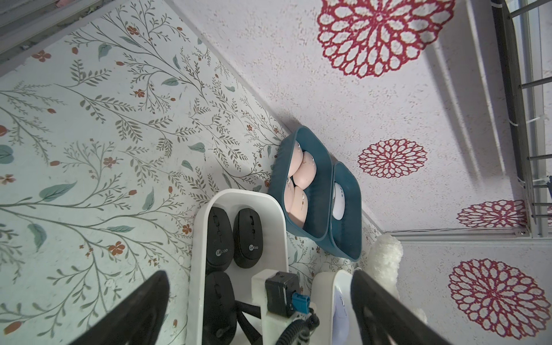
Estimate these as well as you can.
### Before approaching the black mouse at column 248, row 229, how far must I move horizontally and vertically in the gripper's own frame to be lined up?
left: 2.6 cm, then down: 15.6 cm

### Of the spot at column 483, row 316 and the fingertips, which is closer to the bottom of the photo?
the spot at column 483, row 316

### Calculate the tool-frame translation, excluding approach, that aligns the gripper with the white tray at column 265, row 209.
right: 0.5 cm, then down: 14.3 cm

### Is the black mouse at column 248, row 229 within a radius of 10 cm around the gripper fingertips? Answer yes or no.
no

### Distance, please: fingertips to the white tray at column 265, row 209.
28.0 cm

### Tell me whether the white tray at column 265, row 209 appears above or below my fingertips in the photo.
above

